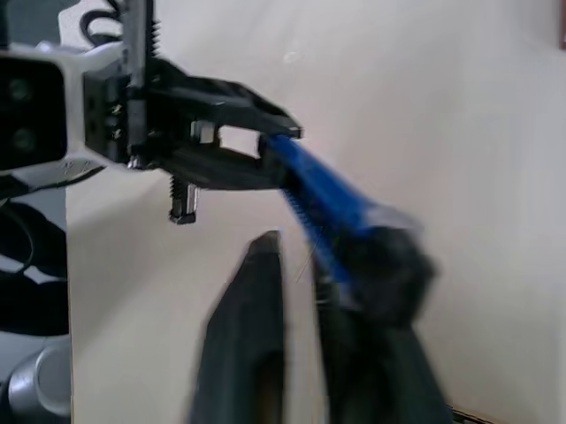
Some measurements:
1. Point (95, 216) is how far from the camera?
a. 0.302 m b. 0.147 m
a. 0.302 m
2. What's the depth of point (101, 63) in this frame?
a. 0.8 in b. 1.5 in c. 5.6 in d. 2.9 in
c. 5.6 in
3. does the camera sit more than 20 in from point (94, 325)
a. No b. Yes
a. No
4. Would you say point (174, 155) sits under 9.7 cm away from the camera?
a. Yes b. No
b. No
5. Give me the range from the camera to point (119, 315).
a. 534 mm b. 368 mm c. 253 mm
c. 253 mm
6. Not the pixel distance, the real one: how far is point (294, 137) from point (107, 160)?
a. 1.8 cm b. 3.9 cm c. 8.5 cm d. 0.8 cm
c. 8.5 cm
